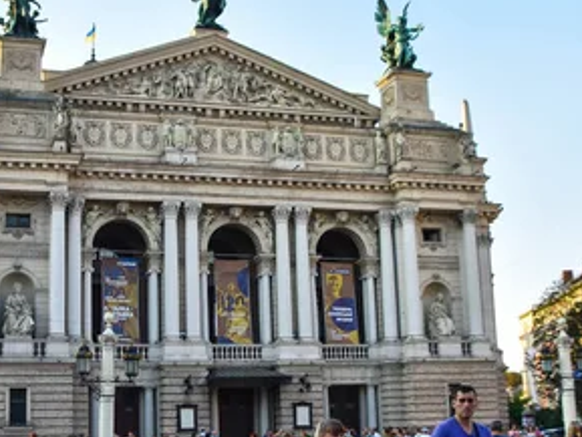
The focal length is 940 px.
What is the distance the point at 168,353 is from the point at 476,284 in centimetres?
1639

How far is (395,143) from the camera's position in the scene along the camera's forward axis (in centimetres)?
4856

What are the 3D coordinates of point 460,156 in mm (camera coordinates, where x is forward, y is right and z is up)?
(49987, 8750, 3225)

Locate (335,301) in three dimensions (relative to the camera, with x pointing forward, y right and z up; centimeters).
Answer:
(4709, 220, -414)

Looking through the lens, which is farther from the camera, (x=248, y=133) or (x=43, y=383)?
(x=248, y=133)

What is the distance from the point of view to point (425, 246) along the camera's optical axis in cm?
4898

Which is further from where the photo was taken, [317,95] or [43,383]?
[317,95]

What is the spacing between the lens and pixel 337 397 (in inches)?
1825

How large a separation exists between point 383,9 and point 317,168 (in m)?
11.4

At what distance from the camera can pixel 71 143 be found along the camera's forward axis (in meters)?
43.0

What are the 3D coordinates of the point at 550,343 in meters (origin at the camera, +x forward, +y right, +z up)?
(65.35, 17.64, -8.56)

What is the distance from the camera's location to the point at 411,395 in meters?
44.9

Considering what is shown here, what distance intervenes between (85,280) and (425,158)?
61.3 feet

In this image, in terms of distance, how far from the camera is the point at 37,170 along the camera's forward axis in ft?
136

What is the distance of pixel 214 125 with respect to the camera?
4610 centimetres

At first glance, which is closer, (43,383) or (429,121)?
(43,383)

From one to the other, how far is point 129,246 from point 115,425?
1061 cm

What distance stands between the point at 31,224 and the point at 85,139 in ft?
15.9

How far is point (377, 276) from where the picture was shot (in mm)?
48202

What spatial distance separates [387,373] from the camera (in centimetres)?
4611

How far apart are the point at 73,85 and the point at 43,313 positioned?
36.0ft
